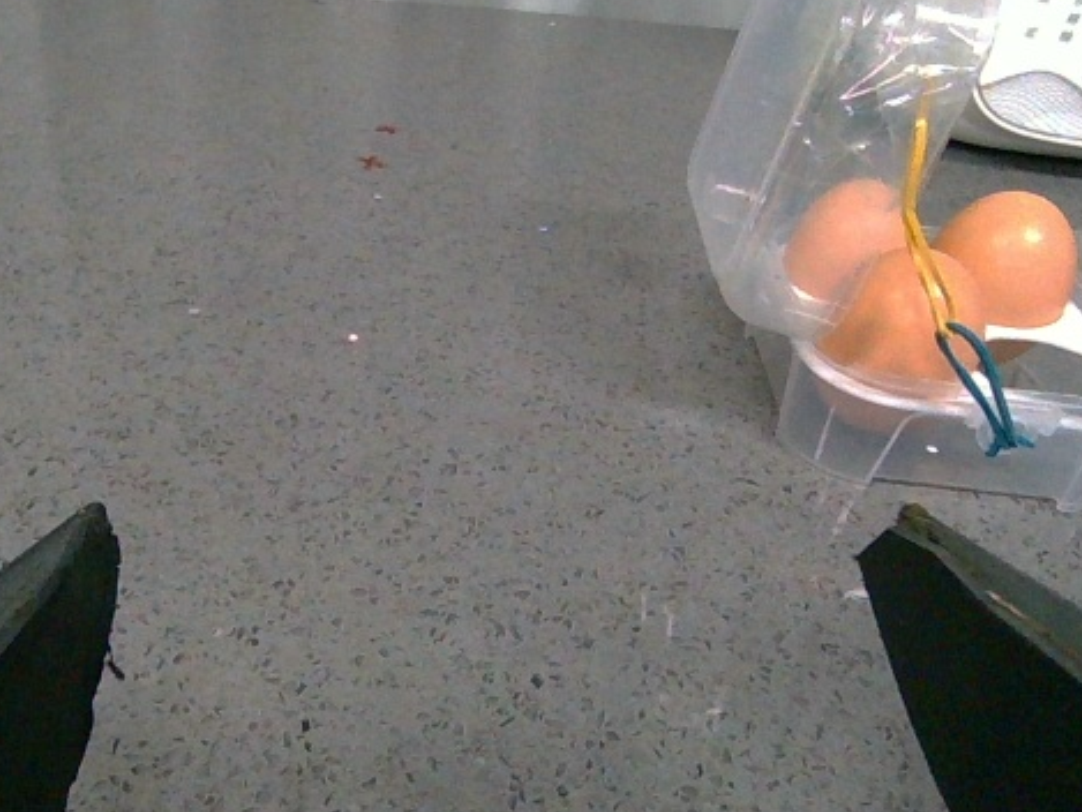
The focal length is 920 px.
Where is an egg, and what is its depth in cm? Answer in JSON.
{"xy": [1013, 238], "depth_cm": 28.0}
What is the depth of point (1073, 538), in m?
0.253
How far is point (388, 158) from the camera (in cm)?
45.8
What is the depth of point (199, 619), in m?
0.215
